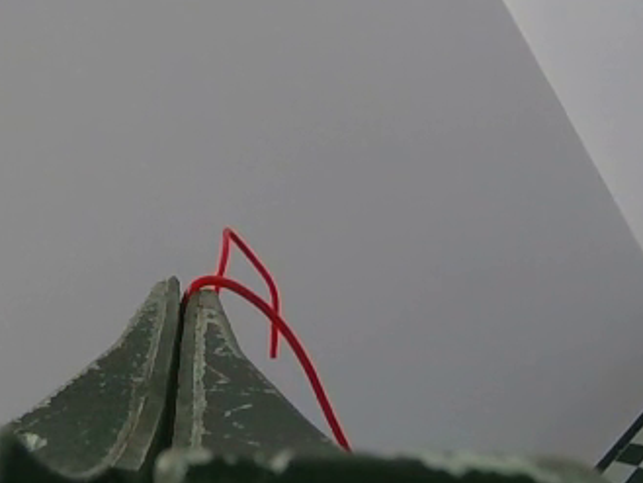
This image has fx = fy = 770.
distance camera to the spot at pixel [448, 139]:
0.962 m
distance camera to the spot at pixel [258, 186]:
0.826 m
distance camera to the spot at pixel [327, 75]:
0.875 m
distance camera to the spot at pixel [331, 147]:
0.875 m
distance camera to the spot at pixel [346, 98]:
0.887 m
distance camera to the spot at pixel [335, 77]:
0.880 m
